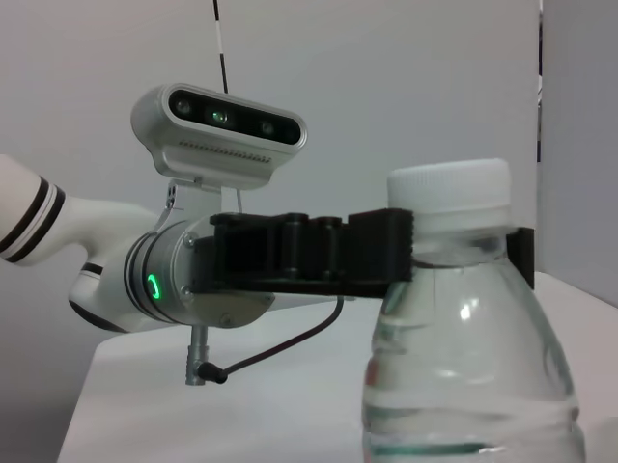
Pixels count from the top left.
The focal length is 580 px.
Depth of the spot at pixel (594, 100) from the viewer (millimeters)? Tell me briefly.
Depth: 682 mm.
In this picture, how far from the camera is the spot at pixel (603, 418) (millimeters)? Tell me briefly.
Estimated at 486 mm.
For this image, determine the depth of the spot at pixel (140, 157). Use millimeters. Tell me briefly.
708 mm, roughly.
how about the spot at pixel (52, 121), is it farther than 1700 mm from the camera
(Y/N)
N
Compute the depth of the spot at pixel (591, 284) in camera coordinates. Use millimeters. Tell me briefly.
It's about 734 mm away.
Which is closest to the camera between the spot at pixel (313, 217) and the spot at pixel (55, 78)? Tell me briefly.
The spot at pixel (55, 78) is in front.
